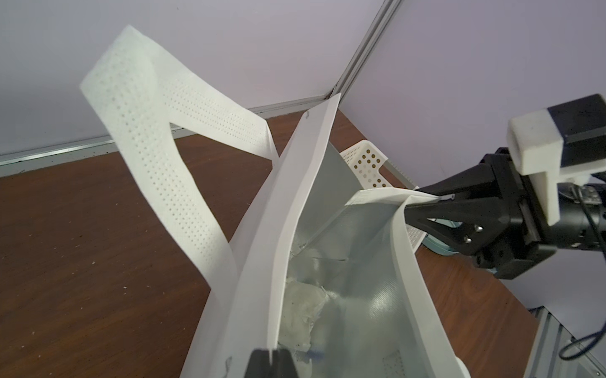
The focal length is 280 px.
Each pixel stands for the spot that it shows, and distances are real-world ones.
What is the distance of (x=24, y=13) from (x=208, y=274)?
0.373 meters

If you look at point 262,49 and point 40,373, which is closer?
point 40,373

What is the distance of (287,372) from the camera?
0.080 m

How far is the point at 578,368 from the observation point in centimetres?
64.2

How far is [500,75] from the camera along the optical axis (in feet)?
1.974

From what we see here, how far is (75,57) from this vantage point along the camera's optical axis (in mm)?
338

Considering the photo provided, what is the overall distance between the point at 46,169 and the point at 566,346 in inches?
40.35

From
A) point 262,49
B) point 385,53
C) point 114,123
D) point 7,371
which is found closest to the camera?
point 114,123

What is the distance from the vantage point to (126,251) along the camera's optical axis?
1.194ft

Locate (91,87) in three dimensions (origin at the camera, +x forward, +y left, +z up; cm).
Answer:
(8.4, 6.9, 3.1)

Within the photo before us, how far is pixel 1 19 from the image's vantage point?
0.879ft

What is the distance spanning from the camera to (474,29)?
1.986 feet

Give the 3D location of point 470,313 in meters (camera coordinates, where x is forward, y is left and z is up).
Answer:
(0.598, -0.324, -0.229)

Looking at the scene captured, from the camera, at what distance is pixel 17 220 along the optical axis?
1.062 feet

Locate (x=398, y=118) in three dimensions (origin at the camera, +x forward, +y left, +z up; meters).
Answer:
(0.757, -0.238, 0.169)

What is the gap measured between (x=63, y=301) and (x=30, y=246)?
0.084 m

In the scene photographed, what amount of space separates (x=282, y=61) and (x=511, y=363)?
70.5 centimetres

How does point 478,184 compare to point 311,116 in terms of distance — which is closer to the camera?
point 311,116

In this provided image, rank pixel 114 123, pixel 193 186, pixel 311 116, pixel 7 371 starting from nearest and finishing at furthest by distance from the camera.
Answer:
pixel 114 123 < pixel 193 186 < pixel 311 116 < pixel 7 371

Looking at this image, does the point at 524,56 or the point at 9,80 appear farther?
the point at 524,56

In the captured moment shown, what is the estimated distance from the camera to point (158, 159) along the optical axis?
0.107 meters

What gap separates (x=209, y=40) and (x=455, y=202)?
41.9cm
